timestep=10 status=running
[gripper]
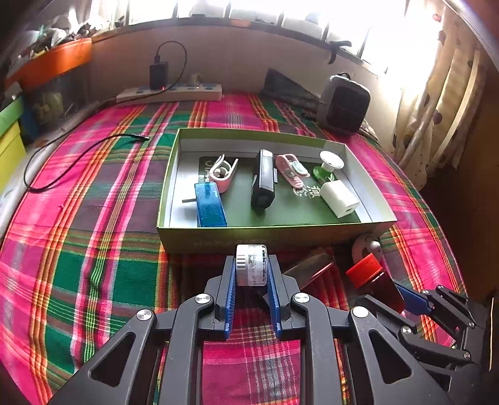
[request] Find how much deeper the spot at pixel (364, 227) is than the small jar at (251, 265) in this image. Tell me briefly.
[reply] Close to 5.5 cm.
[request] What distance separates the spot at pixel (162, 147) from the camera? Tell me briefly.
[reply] 23.1 cm.
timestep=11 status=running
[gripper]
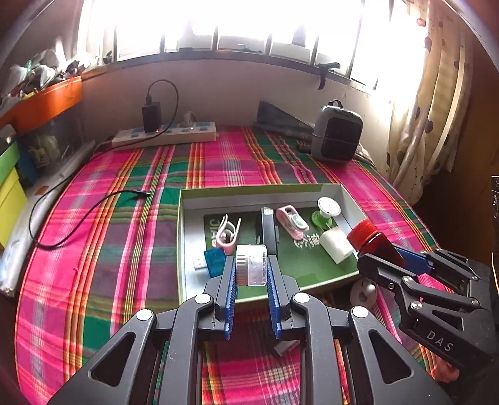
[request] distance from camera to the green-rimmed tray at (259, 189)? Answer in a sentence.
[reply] The depth is 25.5 cm.
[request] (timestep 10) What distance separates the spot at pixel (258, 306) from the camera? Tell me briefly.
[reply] Close to 13.3 cm.
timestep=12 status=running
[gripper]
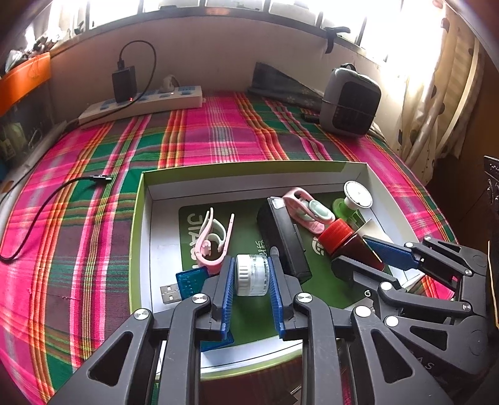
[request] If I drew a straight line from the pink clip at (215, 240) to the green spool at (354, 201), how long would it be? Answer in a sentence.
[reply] It comes to 12.5 cm.
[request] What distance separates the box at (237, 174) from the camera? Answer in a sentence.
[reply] It's 16.6 cm away.
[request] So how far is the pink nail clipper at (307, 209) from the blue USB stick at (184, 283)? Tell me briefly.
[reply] Straight line: 11.1 cm.
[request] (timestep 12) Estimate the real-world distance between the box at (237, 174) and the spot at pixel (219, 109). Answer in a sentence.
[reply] It's about 21.7 cm.
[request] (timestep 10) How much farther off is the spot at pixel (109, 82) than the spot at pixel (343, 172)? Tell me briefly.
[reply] By about 7.4 cm.
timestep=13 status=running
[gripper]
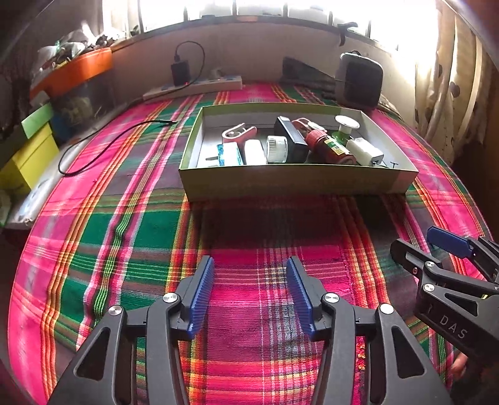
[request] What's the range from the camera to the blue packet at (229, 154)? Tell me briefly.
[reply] Roughly 17.8 cm.
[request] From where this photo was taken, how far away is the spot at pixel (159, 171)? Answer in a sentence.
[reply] Its depth is about 19.6 cm.
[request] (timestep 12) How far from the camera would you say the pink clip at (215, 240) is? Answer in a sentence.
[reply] The pink clip at (215, 240) sits about 13.6 cm away.
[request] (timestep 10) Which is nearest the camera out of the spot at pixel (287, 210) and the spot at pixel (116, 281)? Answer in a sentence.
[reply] The closer one is the spot at pixel (116, 281).
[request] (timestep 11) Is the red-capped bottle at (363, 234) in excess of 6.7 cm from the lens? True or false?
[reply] true
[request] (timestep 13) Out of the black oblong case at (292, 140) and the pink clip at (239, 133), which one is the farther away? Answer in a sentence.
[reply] The more distant is the pink clip.
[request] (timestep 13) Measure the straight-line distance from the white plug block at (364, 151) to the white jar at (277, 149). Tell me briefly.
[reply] Around 10.5 cm, point to point.
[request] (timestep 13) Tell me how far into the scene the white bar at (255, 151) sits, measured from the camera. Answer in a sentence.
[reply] It's about 19.1 cm away.
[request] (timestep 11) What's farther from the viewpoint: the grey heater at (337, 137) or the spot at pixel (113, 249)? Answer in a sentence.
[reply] The grey heater at (337, 137) is farther.
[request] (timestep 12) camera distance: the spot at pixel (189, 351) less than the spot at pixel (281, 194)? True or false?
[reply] true
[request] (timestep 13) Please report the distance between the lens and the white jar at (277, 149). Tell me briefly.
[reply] 17.7 cm.
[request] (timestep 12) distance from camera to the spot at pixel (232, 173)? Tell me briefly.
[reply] Roughly 16.4 cm from the viewpoint.
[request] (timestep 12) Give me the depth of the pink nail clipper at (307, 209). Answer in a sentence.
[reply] It's about 15.6 cm away.
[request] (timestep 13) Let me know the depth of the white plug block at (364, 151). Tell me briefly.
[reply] Approximately 18.5 cm.
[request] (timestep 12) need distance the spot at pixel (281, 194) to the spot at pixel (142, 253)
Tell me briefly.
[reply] Looks like 13.6 cm.
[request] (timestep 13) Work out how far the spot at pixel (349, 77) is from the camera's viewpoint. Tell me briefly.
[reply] 29.6 cm from the camera.
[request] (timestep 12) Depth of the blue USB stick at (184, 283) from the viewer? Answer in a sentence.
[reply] It's 10.8 cm away.
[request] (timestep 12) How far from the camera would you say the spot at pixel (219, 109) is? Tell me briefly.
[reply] Roughly 31.3 cm from the viewpoint.
